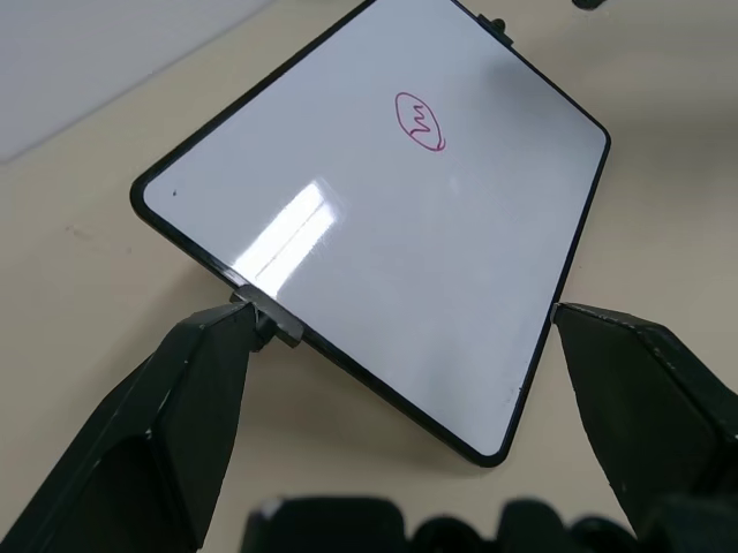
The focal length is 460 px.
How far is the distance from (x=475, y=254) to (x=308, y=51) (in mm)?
122

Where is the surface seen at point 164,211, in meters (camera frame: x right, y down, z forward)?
(-0.069, -0.023, 0.153)

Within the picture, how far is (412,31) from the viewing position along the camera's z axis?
254 millimetres

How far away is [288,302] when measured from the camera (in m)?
0.16

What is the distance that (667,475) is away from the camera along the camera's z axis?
66mm

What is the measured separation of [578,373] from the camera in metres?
0.09

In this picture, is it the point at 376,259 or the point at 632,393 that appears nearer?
the point at 632,393

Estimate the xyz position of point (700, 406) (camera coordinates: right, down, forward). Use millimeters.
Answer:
(46, 18, 62)

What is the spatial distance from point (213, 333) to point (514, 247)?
18.3 centimetres

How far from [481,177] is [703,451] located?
19.2 cm

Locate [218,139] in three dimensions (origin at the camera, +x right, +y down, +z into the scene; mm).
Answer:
(-57, -53, 173)

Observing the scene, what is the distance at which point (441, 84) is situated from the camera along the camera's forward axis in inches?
9.82

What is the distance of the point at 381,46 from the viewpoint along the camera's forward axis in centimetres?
23.6

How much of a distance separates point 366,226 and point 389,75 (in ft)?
0.30

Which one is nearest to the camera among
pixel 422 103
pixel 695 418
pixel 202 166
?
pixel 695 418

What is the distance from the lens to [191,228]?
6.08 inches

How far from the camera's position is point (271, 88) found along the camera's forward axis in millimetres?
191

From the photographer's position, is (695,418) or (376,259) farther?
(376,259)

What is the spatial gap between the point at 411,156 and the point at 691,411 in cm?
17.5

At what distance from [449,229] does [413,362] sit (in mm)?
69

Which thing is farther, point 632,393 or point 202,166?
point 202,166

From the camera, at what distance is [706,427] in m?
0.06

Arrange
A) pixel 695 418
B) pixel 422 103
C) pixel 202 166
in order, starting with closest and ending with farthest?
pixel 695 418
pixel 202 166
pixel 422 103
